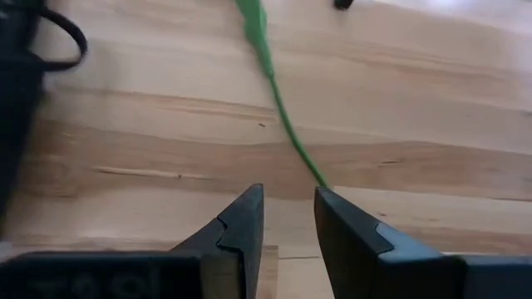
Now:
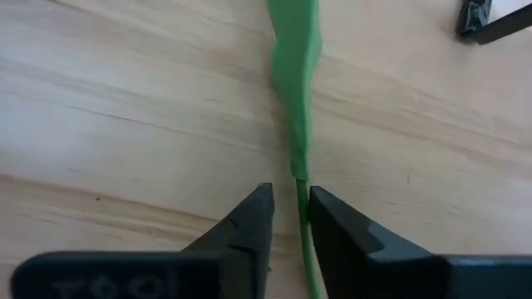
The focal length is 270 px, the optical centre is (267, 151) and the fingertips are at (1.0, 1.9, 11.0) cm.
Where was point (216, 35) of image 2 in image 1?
[213, 20]
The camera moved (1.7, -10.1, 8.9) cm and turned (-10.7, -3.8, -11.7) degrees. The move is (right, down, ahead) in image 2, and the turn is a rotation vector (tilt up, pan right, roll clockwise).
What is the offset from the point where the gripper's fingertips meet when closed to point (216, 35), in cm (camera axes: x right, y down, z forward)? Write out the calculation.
In image 1: (213, 20)
Lens distortion: small
Corrected for the turn = (213, 20) rotated by (10.7, 3.8, 11.7) degrees = (262, -55)
Parallax in y = -55 - 35 = -90 px
Pixels from centre = -55 - 151 = -206 px
Depth = (focal length × move down - pixels from centre × move ahead) / parallax = (270 × (-10.1) - (-206) × 8.9) / (-90) = (-2727 - (-1833.4)) / (-90) = -893.6 / (-90) = 9.9 cm
Right of the camera = (x - centre x) × depth / focal length = (216 - 267) × 9.9 / 270 = -1.9 cm
Down from the camera = (y - centre y) × depth / focal length = (35 - 151) × 9.9 / 270 = -4.3 cm
Offset = (right, down, depth) - fingertips = (-1.9, -4.3, 9.9) - (1.0, 1.9, 11.0) = (-2.9, -6.2, -1.1) cm
Would closing now pinch that exact spot? no
